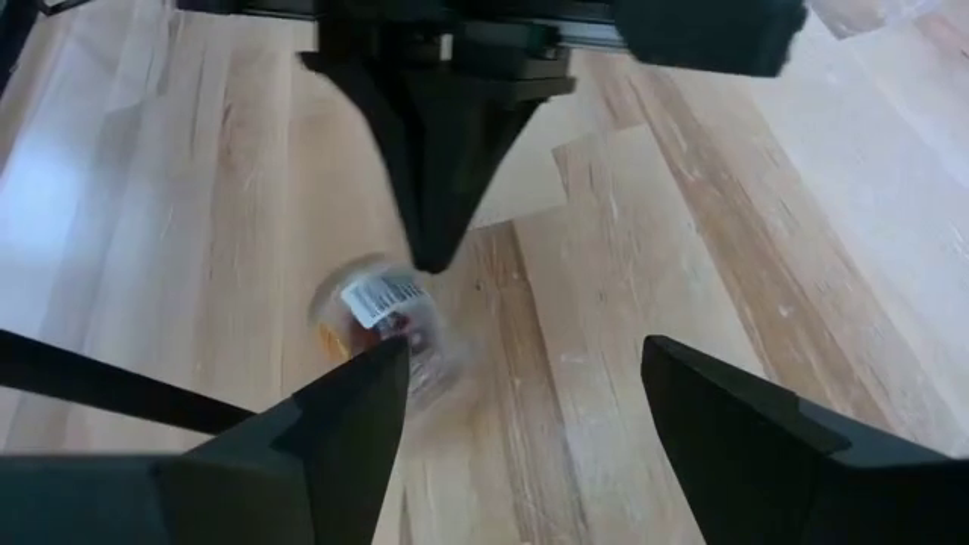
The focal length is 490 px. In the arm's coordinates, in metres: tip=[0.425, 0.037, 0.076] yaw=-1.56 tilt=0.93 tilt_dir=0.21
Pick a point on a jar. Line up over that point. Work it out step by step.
Jar: at (379, 312)
Spot straight below the gripper: (572, 436)
Error right in the image ≈ -0.052 m
Error up in the image ≈ 0.031 m
Image right, in the arm's axes = (cos(yaw), sin(yaw)) = (cos(-1.56), sin(-1.56)) = (0.011, -1.000)
Image up, in the arm's axes = (-sin(yaw), cos(yaw)) = (1.000, 0.011)
Move = error right × image right + error up × image up = -0.052 × (0.011, -1.000) + 0.031 × (1.000, 0.011) = (0.030, 0.052) m
Target = tip + move = (0.425, 0.037) + (0.030, 0.052) = (0.455, 0.089) m
Length of the move = √(0.030² + 0.052²) = 0.060 m
Lined up before the move (within 0.02 m)? 0.060 ≥ 0.02, so no
